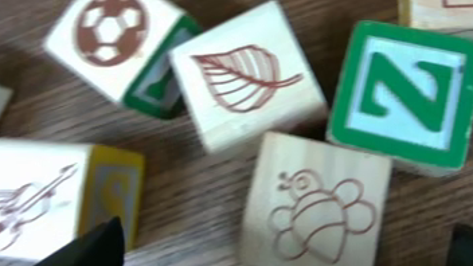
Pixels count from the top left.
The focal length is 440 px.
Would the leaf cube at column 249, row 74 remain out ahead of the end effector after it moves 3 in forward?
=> nope
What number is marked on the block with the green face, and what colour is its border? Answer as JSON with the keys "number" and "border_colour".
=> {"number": 2, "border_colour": "white"}
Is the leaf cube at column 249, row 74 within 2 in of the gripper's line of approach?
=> yep
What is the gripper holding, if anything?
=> Nothing
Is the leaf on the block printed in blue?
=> No, it's reddish-brown.
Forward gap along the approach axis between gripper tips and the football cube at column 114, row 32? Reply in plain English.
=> Along the tool axis, the football cube at column 114, row 32 sits beyond the tool tip by 1.8 in.
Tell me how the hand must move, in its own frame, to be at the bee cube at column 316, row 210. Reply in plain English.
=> The move that takes the tool tip to the bee cube at column 316, row 210, in its own frame, is 0.3 in right, 0.2 in up and 0.2 in forward.
